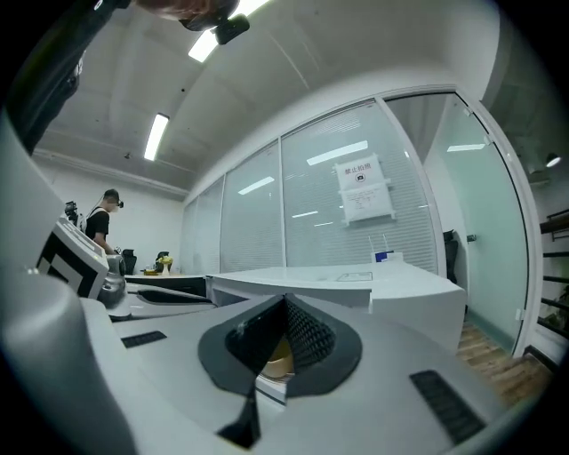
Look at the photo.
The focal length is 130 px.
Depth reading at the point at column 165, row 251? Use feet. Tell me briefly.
Depth: 8.4 feet.
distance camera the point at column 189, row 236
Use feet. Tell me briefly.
Around 8.0 feet.
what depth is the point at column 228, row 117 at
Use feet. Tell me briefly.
6.5 feet, roughly.
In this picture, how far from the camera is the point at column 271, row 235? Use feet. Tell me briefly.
It's 4.0 feet away.
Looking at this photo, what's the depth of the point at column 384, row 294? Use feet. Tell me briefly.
Somewhere near 0.3 feet.
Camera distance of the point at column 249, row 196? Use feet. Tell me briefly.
It's 4.9 feet away.
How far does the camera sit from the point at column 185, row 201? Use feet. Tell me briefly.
Maybe 9.8 feet.
